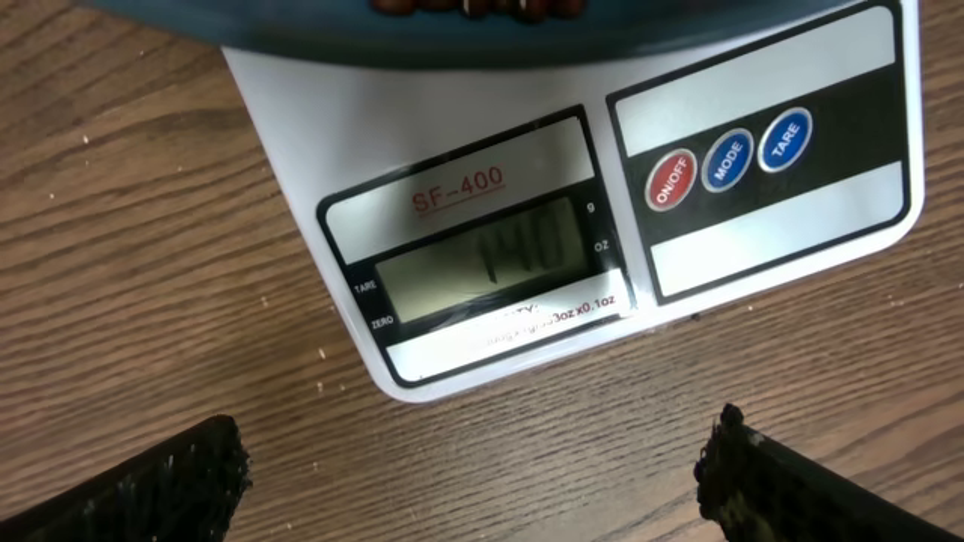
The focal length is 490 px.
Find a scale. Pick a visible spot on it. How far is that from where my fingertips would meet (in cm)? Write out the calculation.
Where the fingertips would meet: at (479, 445), depth ≈ 9.5 cm
Scale: at (497, 258), depth ≈ 12.4 cm
Forward = object depth - fingertip depth = 12.4 - 9.5 = 2.9 cm
Right of the fingertips ≈ 0.4 cm
Down from the fingertips ≈ -3.7 cm
Total distance = sqrt(forward^2 + right^2 + down^2) = sqrt(2.9^2 + 0.4^2 + (-3.7)^2) = 4.7 cm
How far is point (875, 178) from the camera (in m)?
0.122
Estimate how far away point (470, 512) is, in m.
0.159
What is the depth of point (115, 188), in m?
0.137
